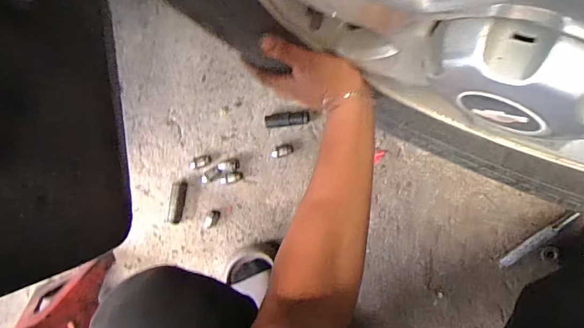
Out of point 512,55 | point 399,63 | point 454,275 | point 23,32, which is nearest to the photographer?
point 512,55

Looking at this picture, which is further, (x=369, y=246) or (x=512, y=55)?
(x=369, y=246)

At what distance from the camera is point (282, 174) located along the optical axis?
0.757m

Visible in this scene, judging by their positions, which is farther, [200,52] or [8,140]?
[200,52]

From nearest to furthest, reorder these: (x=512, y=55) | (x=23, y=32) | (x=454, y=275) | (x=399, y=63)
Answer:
(x=512, y=55) → (x=23, y=32) → (x=399, y=63) → (x=454, y=275)

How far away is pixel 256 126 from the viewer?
75.9cm

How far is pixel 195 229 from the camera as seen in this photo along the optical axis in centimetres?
78.4

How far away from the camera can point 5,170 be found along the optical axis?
0.263 meters

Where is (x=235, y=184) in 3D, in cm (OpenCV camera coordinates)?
(-10.4, 3.7, 76.0)

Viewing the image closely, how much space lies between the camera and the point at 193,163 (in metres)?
0.767

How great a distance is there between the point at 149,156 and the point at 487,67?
0.670 metres

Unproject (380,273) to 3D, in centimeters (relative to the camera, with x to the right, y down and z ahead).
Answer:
(15.7, 19.5, 73.4)

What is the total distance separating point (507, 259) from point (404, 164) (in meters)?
0.233

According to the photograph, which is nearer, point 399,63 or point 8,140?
point 8,140

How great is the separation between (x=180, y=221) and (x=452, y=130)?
0.511m

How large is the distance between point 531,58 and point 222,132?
0.590 m

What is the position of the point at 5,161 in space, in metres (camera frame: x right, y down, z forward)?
(-0.184, -0.002, 0.265)

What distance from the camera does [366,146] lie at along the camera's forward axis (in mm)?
444

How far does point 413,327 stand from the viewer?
2.401ft

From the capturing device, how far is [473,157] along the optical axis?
534 mm

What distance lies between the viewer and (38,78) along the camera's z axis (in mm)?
326

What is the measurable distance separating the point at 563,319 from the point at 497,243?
196 mm

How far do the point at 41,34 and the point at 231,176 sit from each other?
44.6cm
